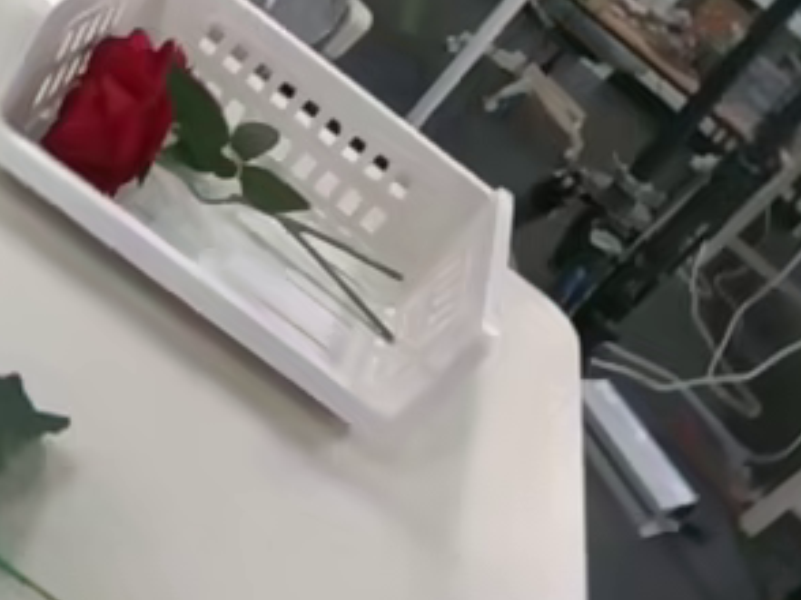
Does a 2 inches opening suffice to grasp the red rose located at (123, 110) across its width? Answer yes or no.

No

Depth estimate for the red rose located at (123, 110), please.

In camera coordinates, the red rose located at (123, 110) has a depth of 28.1 inches.

